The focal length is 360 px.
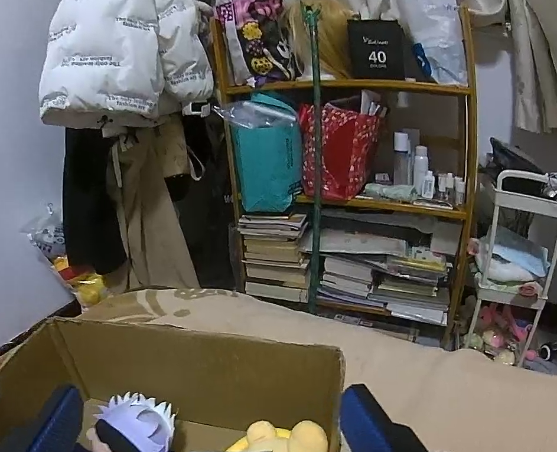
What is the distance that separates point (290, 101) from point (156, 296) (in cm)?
67.6

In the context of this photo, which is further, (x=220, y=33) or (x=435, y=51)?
(x=220, y=33)

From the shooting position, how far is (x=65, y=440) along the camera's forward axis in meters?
0.074

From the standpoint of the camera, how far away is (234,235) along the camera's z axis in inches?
45.32

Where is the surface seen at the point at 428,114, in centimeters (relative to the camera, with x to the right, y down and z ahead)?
(49.6, -37.3, 108.4)

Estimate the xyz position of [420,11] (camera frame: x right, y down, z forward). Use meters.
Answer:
(0.393, -0.573, 0.789)

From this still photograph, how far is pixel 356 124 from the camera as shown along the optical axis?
92.4 centimetres

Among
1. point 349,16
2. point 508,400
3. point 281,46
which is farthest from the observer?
point 281,46

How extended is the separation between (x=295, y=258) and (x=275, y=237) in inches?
3.38

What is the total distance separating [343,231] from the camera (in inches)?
42.43

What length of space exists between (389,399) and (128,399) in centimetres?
25.4

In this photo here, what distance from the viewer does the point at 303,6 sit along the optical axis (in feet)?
2.960

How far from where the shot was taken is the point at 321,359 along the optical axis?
237 mm

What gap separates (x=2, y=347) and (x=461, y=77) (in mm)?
1625

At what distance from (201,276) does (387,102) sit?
80.9 centimetres

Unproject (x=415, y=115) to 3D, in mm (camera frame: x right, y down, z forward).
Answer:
(456, -372, 1104)

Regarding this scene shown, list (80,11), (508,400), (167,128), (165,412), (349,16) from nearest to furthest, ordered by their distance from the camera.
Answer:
(165,412) → (508,400) → (80,11) → (349,16) → (167,128)

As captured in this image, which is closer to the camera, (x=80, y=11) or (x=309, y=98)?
(x=80, y=11)

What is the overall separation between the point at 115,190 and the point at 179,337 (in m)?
0.870

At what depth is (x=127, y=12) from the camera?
72.1 cm

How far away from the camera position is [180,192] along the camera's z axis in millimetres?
1136

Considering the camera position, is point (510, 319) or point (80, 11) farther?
point (510, 319)

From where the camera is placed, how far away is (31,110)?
99.3 cm
